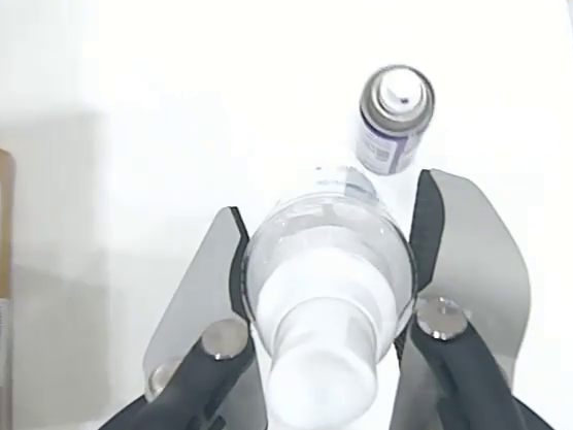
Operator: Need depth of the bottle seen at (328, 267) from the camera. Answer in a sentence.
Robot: Along the camera's viewing axis, the bottle seen at (328, 267) is 8.9 cm out.
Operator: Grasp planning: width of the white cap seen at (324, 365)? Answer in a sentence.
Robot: In reality, the white cap seen at (324, 365) is 1.6 cm wide.
